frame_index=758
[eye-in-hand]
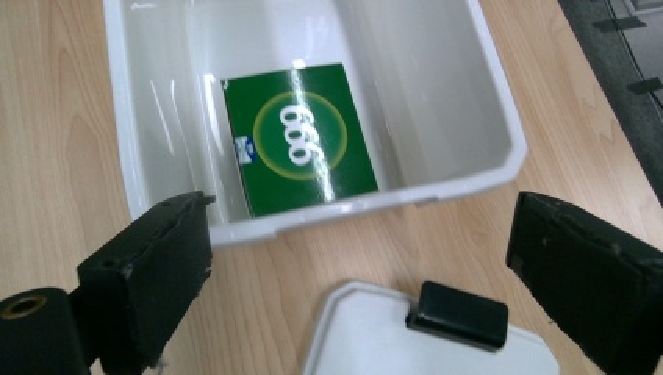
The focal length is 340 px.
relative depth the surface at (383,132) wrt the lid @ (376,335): 5.9 cm
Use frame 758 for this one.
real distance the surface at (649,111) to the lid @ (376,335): 146.7 cm
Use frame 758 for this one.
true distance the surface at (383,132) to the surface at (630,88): 137.2 cm
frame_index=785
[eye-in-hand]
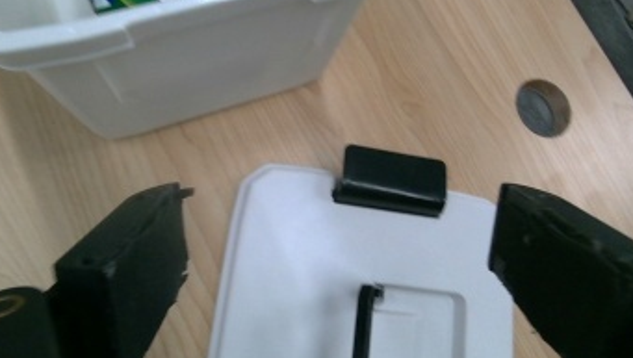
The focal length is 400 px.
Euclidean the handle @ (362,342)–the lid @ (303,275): 5.1 cm
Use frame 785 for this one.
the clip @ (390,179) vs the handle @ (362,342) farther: The clip
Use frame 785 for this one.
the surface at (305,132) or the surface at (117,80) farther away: The surface at (305,132)
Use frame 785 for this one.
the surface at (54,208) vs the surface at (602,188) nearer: The surface at (54,208)
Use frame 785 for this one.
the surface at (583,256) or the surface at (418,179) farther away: The surface at (418,179)
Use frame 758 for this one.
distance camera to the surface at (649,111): 116.6 cm
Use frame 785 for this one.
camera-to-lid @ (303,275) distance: 22.8 cm
